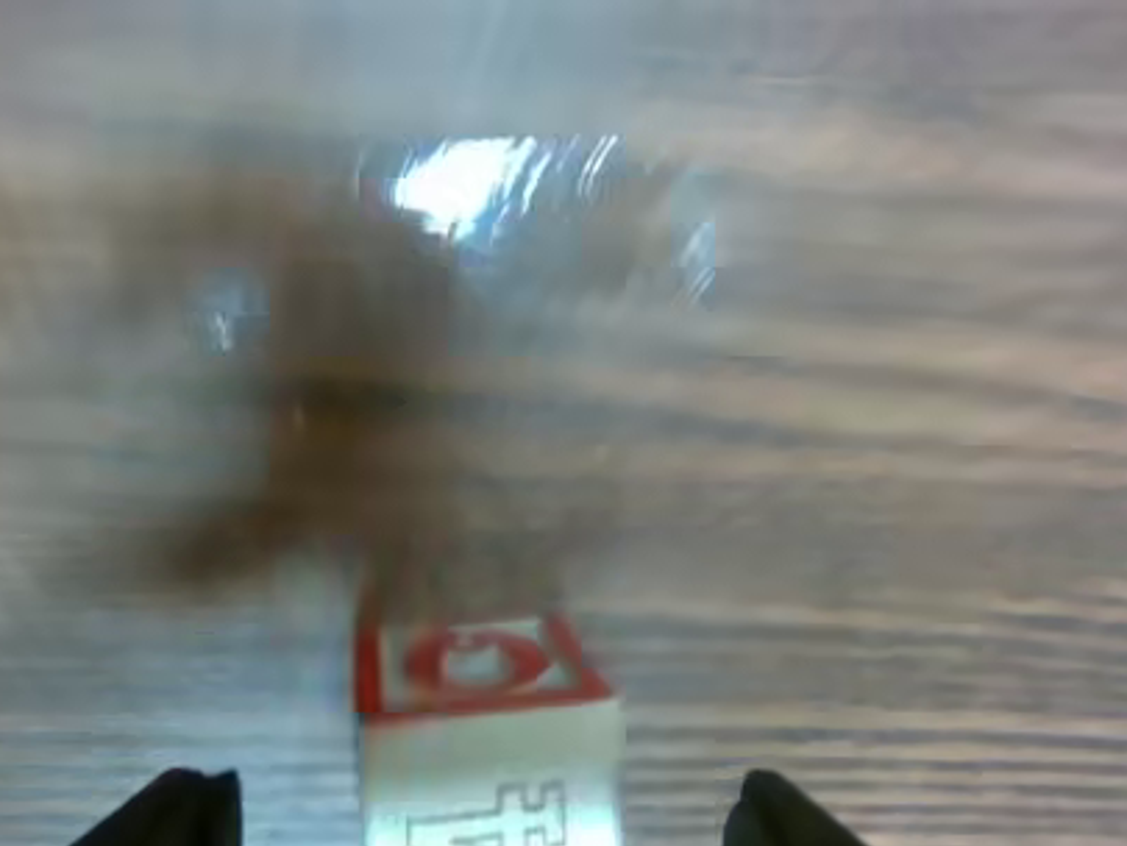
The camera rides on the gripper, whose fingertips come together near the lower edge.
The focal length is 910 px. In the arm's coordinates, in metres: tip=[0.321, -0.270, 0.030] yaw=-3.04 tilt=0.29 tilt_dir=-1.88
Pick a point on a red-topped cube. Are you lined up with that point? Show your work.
Red-topped cube: pixel (493, 730)
Going straight down, the gripper lands at: (439, 810)
Offset right in the image ≈ 0.006 m
Offset up in the image ≈ 0.008 m
Image right, in the arm's axes = (cos(yaw), sin(yaw)) = (cos(-3.04), sin(-3.04)) = (-0.995, -0.101)
Image up, in the arm's axes = (-sin(yaw), cos(yaw)) = (0.101, -0.995)
Move = offset right * image right + offset up * image up = 0.006 * (-0.995, -0.101) + 0.008 * (0.101, -0.995) = (-0.005, -0.009) m
Goal = tip + move = (0.321, -0.270) + (-0.005, -0.009) = (0.316, -0.279) m
Length of the move = sqrt((-0.005)^2 + (-0.009)^2) = 0.010 m
Lined up (within 0.02 m)? 0.010 < 0.02, so yes
